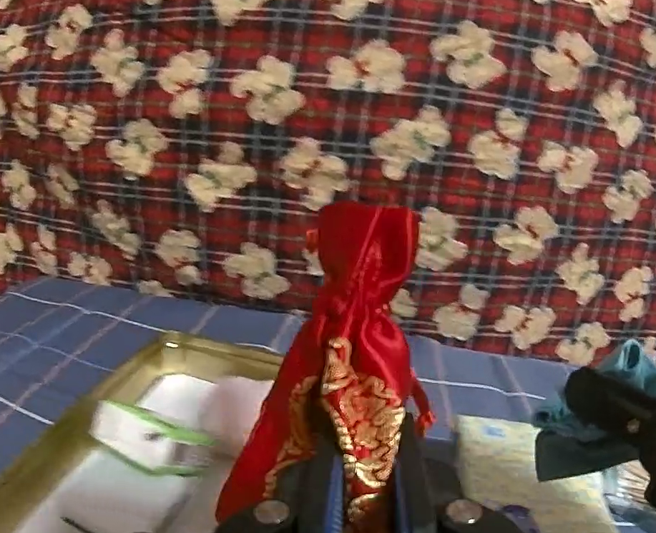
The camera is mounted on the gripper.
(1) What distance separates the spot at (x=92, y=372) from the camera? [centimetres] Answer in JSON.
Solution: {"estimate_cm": 34.3}
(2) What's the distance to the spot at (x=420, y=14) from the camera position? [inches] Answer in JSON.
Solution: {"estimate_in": 15.4}
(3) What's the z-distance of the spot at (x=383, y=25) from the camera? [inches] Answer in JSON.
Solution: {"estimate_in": 15.6}
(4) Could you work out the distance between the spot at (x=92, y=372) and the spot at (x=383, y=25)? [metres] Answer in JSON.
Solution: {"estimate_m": 0.430}
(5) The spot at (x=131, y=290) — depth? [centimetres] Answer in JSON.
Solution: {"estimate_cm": 52.4}
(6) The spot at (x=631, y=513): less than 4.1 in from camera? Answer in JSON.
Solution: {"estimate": false}
